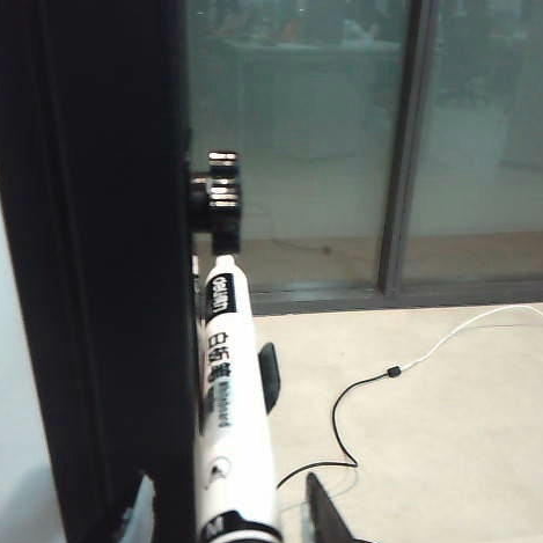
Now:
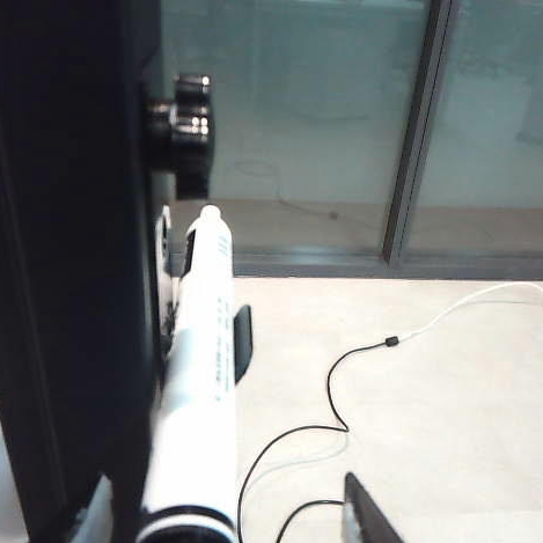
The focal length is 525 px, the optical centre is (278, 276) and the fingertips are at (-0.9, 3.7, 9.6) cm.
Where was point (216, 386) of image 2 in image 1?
[252, 417]
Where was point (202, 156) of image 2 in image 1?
[235, 219]
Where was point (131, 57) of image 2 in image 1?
[178, 142]
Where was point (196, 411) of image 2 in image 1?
[238, 440]
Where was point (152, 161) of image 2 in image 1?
[193, 224]
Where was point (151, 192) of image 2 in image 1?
[191, 250]
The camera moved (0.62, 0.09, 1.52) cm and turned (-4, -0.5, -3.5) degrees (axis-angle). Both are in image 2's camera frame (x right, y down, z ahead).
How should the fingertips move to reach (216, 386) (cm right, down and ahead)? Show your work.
In image 1: (252, 417)
Lens distortion: small
With the camera's turn undone = (252, 417) rotated by (4, 0.5, 3.5) degrees = (250, 377)
Parallax in x = 250 - 216 = 34 px
Pixels from centre = 250 - 278 = -28 px
Depth = (focal length * move right - pixels from centre * move ahead) / parallax = (525 * 0.62 - (-28) * 1.52) / 34 = (325.5 - (-42.56)) / 34 = 368.06 / 34 = 10.8 cm
Right of the camera = (x - centre x) * depth / focal length = (216 - 278) * 10.8 / 525 = -1.3 cm
Down from the camera = (y - centre y) * depth / focal length = (386 - 276) * 10.8 / 525 = 2.3 cm
Offset = (right, down, depth) - fingertips = (-1.3, 2.3, 10.8) - (-0.9, 3.7, 9.6) = (-0.4, -1.4, 1.2) cm
Would the fingertips close on that exact spot? no
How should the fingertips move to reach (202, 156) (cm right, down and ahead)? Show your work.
In image 1: (235, 219)
Lens distortion: small
With the camera's turn undone = (235, 219) rotated by (4, 0.5, 3.5) degrees = (244, 179)
Parallax in x = 244 - 202 = 42 px
Pixels from centre = 244 - 278 = -34 px
Depth = (focal length * move right - pixels from centre * move ahead) / parallax = (525 * 0.62 - (-34) * 1.52) / 42 = (325.5 - (-51.68)) / 42 = 377.18 / 42 = 9.0 cm
Right of the camera = (x - centre x) * depth / focal length = (202 - 278) * 9.0 / 525 = -1.3 cm
Down from the camera = (y - centre y) * depth / focal length = (156 - 276) * 9.0 / 525 = -2.1 cm
Offset = (right, down, depth) - fingertips = (-1.3, -2.1, 9.0) - (-0.9, 3.7, 9.6) = (-0.4, -5.8, -0.6) cm
Would the fingertips close on that exact spot? no
